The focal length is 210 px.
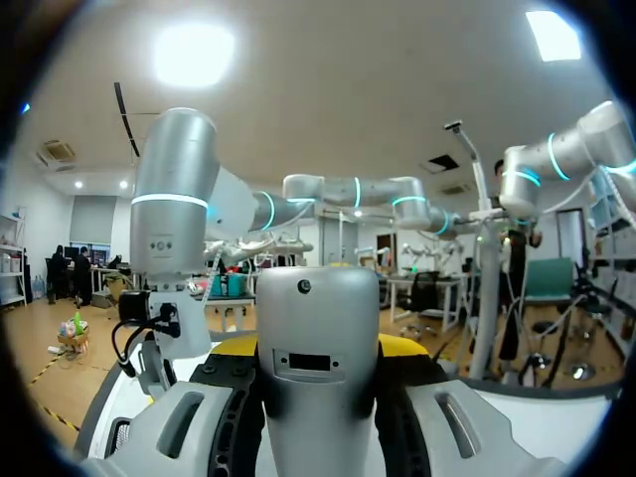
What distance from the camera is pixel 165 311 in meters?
0.152

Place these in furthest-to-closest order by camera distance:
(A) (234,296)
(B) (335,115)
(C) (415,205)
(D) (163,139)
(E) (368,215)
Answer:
(E) (368,215)
(B) (335,115)
(A) (234,296)
(C) (415,205)
(D) (163,139)

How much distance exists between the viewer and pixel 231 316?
3429 millimetres

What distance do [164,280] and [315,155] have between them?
3.170 meters

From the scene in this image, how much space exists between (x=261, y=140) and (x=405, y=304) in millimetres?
2995

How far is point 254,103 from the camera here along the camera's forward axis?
5.838 feet

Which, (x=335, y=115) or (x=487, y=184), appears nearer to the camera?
(x=335, y=115)

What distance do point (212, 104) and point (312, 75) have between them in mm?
1130

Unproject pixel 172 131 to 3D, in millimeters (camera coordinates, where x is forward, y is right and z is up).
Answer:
(154, -158, 120)

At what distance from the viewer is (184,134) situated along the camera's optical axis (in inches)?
6.43

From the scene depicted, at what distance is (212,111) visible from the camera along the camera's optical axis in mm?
1780

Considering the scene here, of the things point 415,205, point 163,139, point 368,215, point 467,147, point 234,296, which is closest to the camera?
point 163,139

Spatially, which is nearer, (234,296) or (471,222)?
(471,222)

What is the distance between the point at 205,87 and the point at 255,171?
2115 millimetres

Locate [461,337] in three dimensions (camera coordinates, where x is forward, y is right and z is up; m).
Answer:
(2.100, 1.784, -1.179)

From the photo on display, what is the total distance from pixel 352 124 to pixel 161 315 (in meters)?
2.592

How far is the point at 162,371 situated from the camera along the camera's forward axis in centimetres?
14.3

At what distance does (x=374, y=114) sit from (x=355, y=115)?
0.213 meters

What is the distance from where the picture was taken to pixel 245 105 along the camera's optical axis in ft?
5.873

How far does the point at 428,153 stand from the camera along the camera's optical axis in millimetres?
2621

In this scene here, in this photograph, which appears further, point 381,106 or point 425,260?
point 425,260

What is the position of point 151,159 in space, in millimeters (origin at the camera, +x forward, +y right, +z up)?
(148, -176, 89)

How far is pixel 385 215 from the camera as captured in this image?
5083 mm
